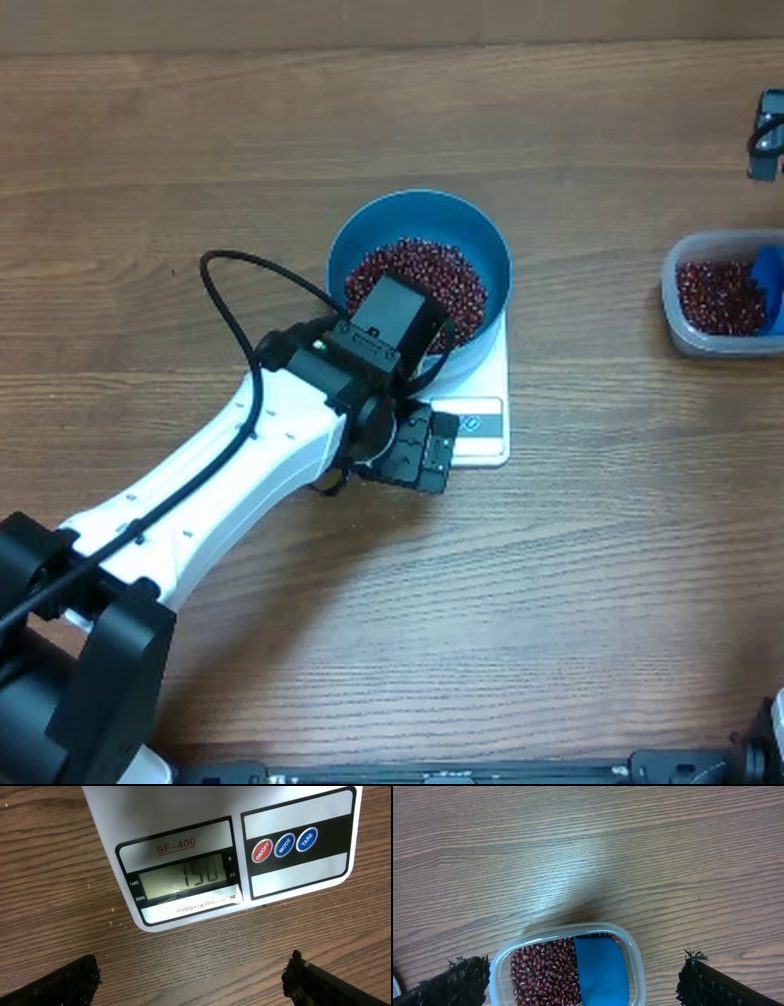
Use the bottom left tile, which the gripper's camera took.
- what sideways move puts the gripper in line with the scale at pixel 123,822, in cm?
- left by 3.9 centimetres
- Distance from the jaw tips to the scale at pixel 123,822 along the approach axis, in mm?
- 42 millimetres
